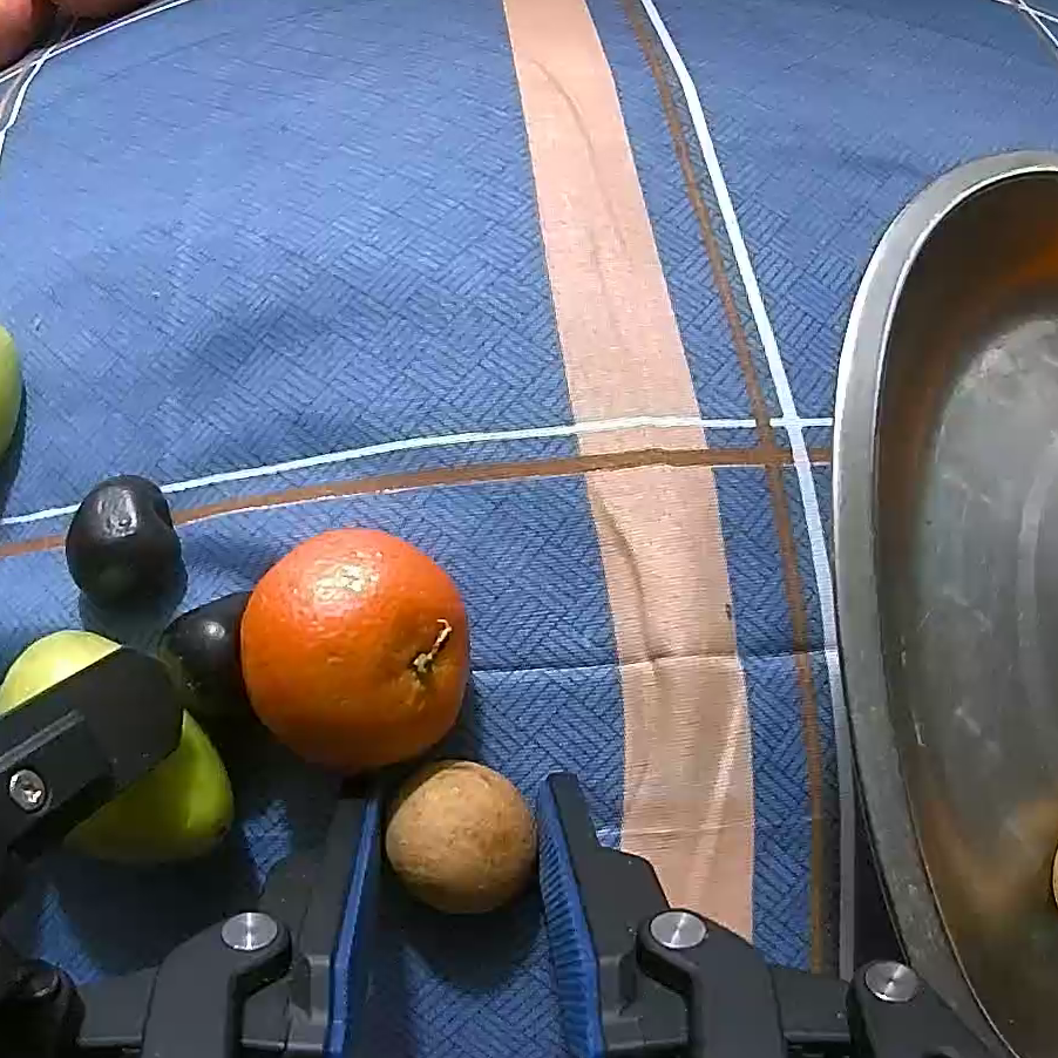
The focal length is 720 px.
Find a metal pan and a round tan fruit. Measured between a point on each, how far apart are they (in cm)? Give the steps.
Metal pan: at (1057, 623), depth ≈ 11.8 cm
Round tan fruit: at (458, 840), depth ≈ 11.1 cm
Difference in the image plane ≈ 13.8 cm
Depth difference = 11.8 − 11.1 = 0.7 cm
Straight-line distance = √(difference in the image plane² + depth difference²) = √(13.8² + 0.7²) = 13.8 cm
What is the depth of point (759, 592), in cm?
12.9
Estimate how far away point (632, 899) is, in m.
0.088
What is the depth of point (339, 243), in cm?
15.4
